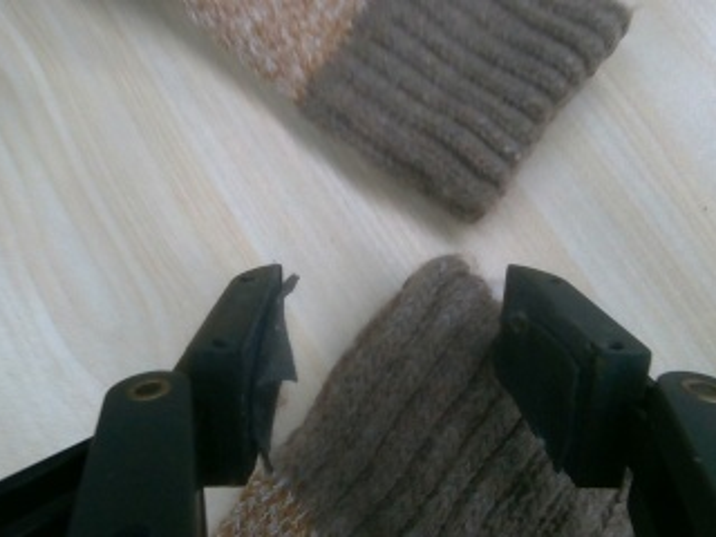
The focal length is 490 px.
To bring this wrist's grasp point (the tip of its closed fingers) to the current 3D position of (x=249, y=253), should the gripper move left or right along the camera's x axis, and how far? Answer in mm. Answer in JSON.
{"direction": "left", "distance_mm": 39}

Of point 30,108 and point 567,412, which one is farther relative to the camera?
point 30,108

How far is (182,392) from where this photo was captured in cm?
6.3

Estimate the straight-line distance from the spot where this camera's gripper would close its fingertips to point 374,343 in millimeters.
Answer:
14

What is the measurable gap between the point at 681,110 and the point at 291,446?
16.0cm

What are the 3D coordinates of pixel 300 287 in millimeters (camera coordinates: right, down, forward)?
(-17, 6, 145)

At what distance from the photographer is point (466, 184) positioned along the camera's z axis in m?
0.132

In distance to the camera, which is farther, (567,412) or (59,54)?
(59,54)

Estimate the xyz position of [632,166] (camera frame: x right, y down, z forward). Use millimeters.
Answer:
(87, -32, 156)

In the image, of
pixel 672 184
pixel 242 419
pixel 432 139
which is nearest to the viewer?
pixel 242 419

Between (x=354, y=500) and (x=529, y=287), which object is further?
(x=354, y=500)

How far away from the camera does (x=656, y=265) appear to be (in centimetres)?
15.0

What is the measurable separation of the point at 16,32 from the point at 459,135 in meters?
0.149

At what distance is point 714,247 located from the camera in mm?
151

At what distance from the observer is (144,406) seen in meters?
0.060

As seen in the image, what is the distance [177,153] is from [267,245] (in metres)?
0.042

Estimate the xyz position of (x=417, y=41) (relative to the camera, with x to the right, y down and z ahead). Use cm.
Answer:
(1.7, -6.6, 14.2)

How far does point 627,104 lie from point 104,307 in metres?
0.177

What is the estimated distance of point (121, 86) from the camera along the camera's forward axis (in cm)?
15.6

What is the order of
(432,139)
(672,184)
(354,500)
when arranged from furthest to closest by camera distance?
(672,184), (432,139), (354,500)

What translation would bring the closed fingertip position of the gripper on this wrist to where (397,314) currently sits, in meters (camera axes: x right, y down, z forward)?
(0.003, 0.005, 0.007)

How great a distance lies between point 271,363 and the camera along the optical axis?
0.089 meters

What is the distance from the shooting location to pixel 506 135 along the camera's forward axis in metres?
0.134

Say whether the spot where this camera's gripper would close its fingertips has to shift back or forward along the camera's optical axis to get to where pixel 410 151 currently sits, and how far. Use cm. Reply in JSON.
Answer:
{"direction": "forward", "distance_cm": 2.2}

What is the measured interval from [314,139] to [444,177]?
4.6 centimetres

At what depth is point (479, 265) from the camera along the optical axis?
14.8 cm
